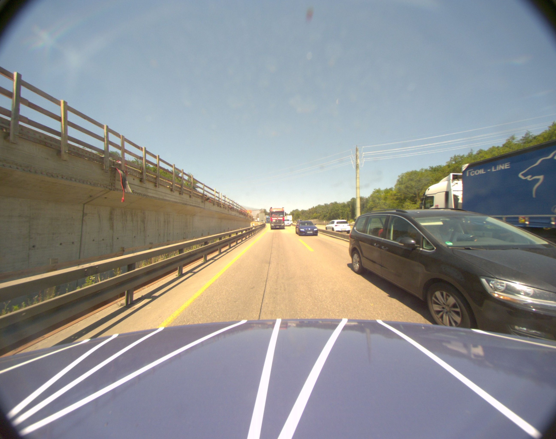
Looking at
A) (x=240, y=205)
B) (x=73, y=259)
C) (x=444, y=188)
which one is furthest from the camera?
(x=240, y=205)

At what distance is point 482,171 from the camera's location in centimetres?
941

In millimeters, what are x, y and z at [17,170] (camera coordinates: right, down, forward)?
(-6447, -1261, 4805)

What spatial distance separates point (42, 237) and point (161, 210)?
5930 mm

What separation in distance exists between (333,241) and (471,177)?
8.21 meters

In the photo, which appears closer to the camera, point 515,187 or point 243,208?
point 515,187

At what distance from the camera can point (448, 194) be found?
10275 mm

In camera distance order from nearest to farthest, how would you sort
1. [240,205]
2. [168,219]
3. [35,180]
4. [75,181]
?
[35,180] → [75,181] → [168,219] → [240,205]

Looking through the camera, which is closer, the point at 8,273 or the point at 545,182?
the point at 8,273

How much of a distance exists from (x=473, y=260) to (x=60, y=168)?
32.7ft

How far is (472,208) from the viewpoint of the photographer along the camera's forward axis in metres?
8.98

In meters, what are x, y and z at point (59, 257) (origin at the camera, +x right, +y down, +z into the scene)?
(-7.53, 1.21, 6.68)

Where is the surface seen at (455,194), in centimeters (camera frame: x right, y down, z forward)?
(892, -138, 990)

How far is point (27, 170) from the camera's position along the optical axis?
5.02 metres

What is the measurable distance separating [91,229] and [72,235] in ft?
2.42

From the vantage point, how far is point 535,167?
6.74m

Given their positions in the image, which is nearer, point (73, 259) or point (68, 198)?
point (68, 198)

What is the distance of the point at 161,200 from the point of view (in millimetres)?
10876

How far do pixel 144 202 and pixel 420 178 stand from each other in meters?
93.5

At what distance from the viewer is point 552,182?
6300 mm

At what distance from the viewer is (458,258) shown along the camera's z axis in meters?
2.96

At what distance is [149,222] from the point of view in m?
11.5

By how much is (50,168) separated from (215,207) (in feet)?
50.4
